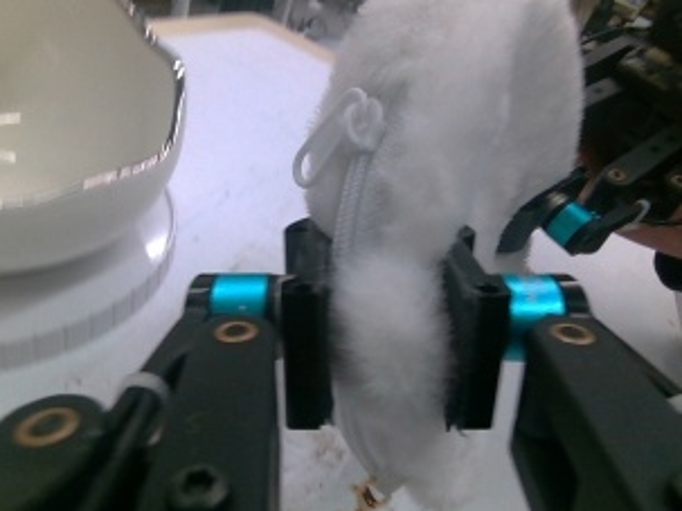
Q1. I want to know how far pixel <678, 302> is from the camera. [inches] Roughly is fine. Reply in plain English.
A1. 16 inches from the camera.

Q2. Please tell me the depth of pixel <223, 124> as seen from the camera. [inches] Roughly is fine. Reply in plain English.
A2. Roughly 14 inches.

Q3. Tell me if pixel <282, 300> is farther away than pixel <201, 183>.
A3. no

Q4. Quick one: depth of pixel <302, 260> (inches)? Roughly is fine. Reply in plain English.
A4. About 4 inches from the camera.

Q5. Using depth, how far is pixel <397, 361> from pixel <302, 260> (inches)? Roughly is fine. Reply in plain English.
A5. About 1 inch apart.

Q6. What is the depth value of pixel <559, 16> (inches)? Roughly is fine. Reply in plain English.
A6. Roughly 4 inches.

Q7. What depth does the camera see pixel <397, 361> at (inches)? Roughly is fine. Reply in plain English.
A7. Depth: 4 inches.

